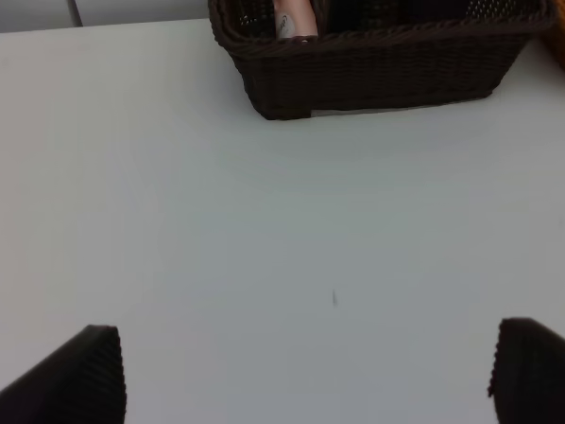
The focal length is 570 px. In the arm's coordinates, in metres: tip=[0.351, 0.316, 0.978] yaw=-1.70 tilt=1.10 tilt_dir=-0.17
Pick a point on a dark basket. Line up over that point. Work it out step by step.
Dark basket: pixel (388, 64)
Spot straight below the gripper: below the picture
Gap right in the picture ≈ 0.098 m
Gap up in the picture ≈ 0.351 m
Picture right, in the arm's axes = (cos(yaw), sin(yaw)) = (cos(-1.70), sin(-1.70)) = (-0.129, -0.992)
Picture up, in the arm's axes = (-sin(yaw), cos(yaw)) = (0.992, -0.129)
Move = gap right × picture right + gap up × picture up = 0.098 × (-0.129, -0.992) + 0.351 × (0.992, -0.129) = (0.336, -0.142) m
Target = tip + move = (0.351, 0.316) + (0.336, -0.142) = (0.687, 0.174) m
Distance to move = √(0.336² + (-0.142)²) = 0.365 m
Lined up to begin with (within 0.02 m)? 0.365 ≥ 0.02, so no
